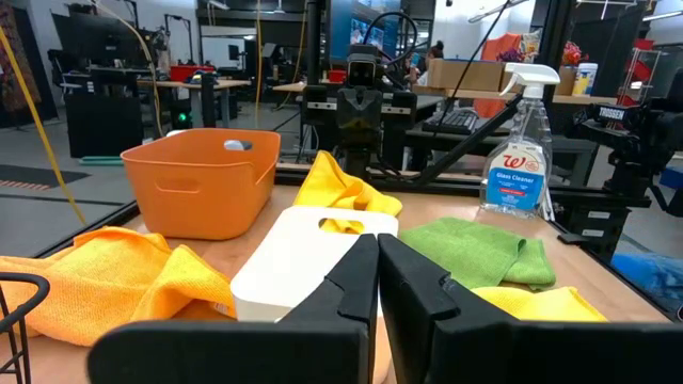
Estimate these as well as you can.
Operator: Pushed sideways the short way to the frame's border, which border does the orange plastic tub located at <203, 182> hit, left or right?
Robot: left
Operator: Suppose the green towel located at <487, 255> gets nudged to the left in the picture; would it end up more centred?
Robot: yes
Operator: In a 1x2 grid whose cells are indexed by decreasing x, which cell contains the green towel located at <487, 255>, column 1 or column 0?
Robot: column 0
